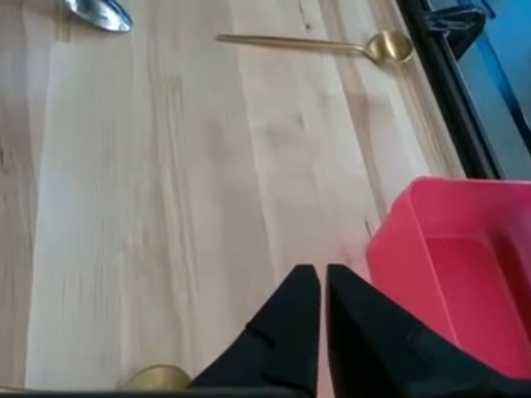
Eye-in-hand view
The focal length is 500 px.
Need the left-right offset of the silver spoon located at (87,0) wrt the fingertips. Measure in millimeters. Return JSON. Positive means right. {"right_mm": -145}
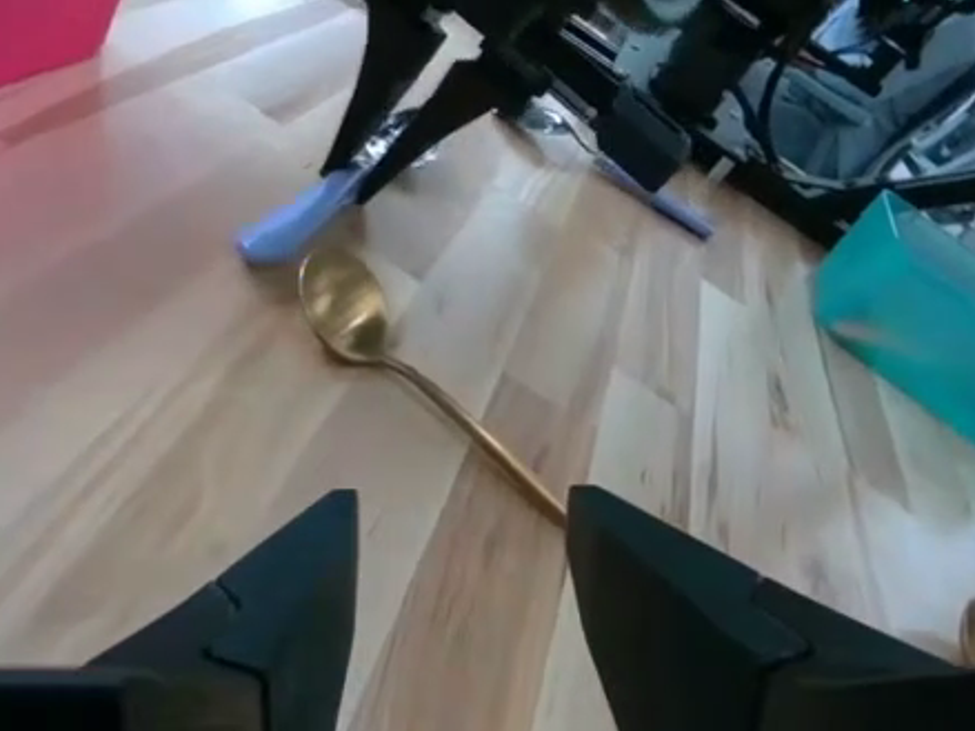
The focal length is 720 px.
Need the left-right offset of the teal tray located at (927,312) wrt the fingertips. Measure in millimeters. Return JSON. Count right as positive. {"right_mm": 293}
